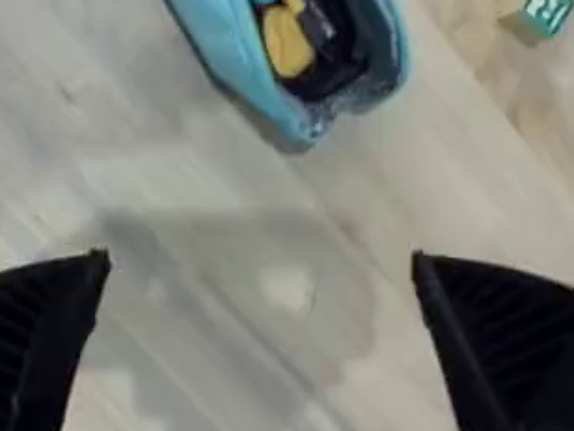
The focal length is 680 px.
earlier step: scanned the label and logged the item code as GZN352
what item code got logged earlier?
the item code logged was GZN352.
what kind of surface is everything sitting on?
it's a pale wood-look surface.
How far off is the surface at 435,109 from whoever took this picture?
Approx. 18.2 inches
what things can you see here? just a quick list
open light blue pouch with items inside, small green and white item, black gripper fingers
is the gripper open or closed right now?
the gripper is open.
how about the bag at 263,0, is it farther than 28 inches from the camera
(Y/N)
N
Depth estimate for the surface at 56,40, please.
Approx. 15.9 inches
